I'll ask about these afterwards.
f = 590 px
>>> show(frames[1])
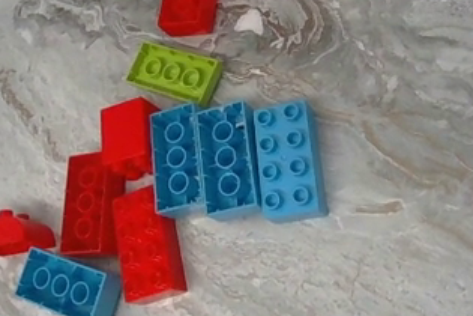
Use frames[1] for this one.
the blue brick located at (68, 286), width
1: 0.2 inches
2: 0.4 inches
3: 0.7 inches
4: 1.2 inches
4
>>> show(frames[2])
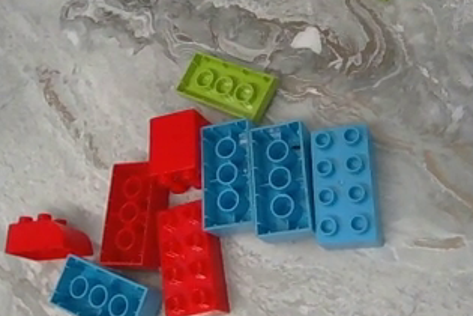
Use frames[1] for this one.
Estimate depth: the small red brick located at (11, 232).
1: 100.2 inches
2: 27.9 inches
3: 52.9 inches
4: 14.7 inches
4
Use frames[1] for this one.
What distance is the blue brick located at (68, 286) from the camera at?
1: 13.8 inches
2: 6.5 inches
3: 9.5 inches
1
